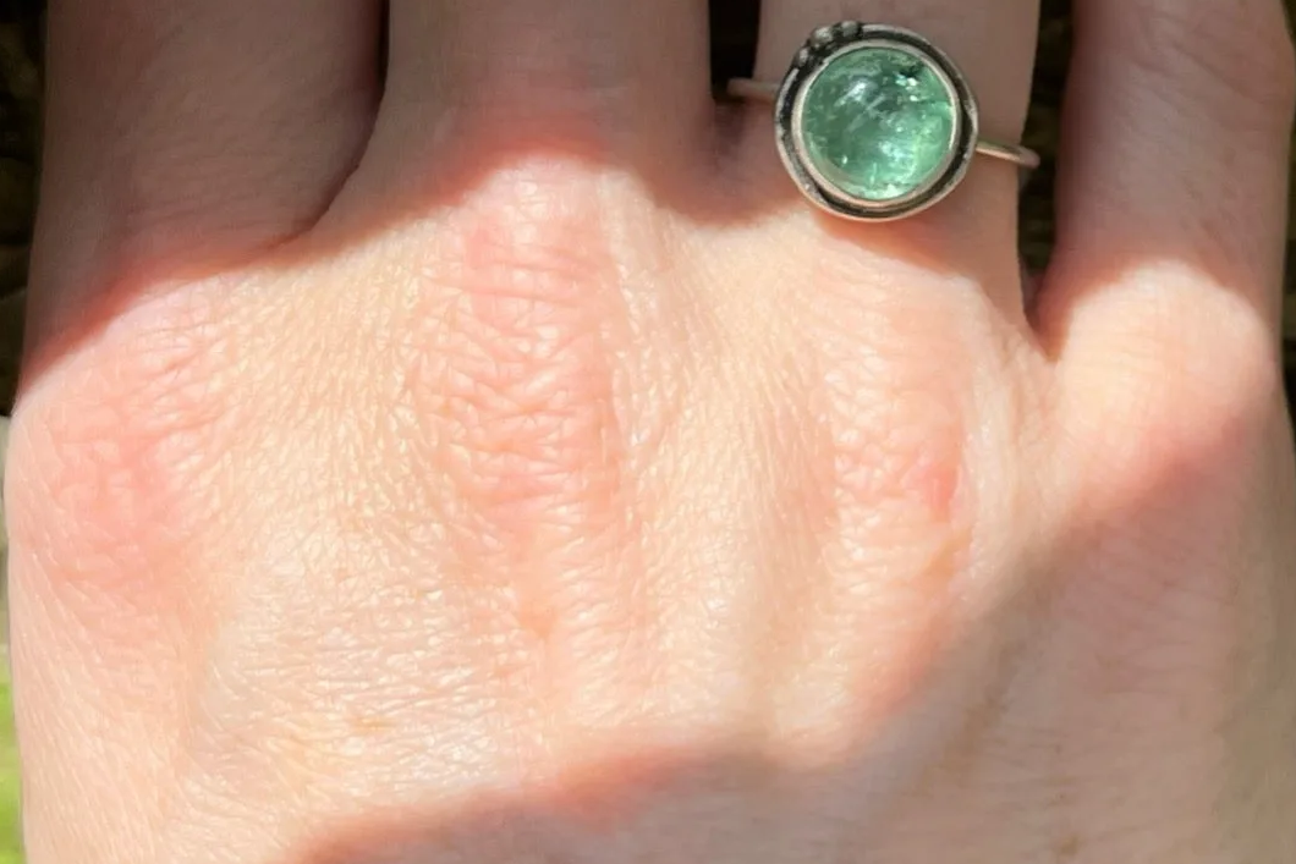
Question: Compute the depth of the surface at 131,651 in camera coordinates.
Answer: ~16.3 cm

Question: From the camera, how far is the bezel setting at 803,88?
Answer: ~17.1 cm

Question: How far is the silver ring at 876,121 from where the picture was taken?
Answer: ~17.1 cm

